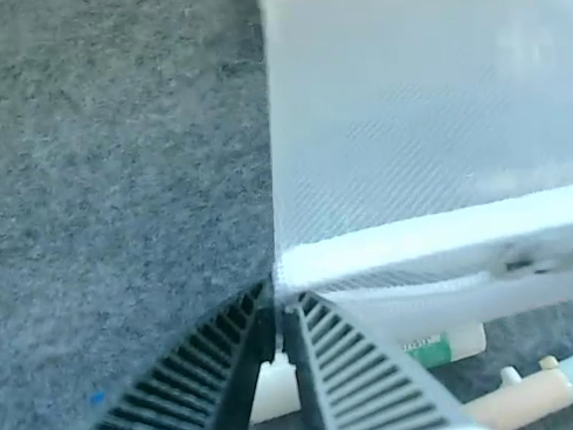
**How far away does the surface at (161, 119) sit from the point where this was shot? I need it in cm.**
Depth: 23.2 centimeters.

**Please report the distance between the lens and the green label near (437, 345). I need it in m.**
Roughly 0.171 meters.

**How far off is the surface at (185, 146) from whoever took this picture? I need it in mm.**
It's 225 millimeters away.

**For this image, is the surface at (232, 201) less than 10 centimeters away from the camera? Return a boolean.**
false

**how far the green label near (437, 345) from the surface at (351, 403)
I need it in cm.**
My estimate is 9.4 centimeters.

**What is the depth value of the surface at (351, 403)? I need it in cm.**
About 8.7 centimeters.

